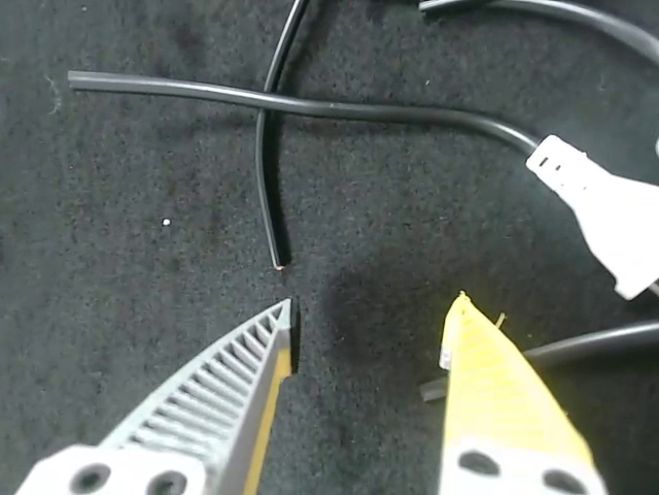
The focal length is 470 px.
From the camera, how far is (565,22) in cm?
11.7

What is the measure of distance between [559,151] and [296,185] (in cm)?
6.9

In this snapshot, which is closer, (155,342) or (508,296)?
(508,296)

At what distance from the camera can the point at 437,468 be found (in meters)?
0.126

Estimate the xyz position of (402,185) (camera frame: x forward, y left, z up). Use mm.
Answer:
(128, -23, 16)

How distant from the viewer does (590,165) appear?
0.358 feet

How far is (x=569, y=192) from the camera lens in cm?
10.9

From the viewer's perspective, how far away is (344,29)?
0.434 feet

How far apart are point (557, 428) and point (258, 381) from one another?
5.5 cm

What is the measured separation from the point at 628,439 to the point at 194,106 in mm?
149

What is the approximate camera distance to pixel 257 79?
14.0cm

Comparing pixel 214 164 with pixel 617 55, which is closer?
pixel 617 55

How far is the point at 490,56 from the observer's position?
0.122 m

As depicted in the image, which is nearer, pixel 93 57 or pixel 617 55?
pixel 617 55

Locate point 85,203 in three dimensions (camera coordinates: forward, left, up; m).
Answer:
(0.158, 0.078, 0.013)

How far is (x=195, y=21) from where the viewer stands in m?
0.146
